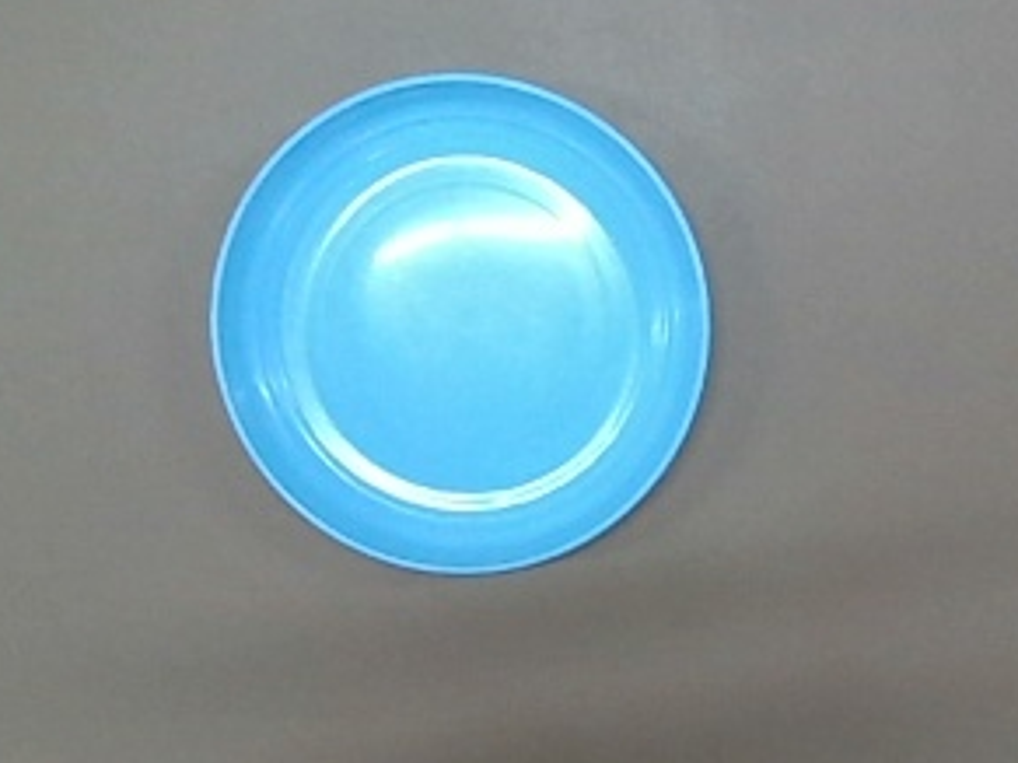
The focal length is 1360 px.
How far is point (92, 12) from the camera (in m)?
0.540
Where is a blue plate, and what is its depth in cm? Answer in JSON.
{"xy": [460, 274], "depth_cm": 55.0}
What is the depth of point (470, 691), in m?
0.579
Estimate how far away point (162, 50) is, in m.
0.543
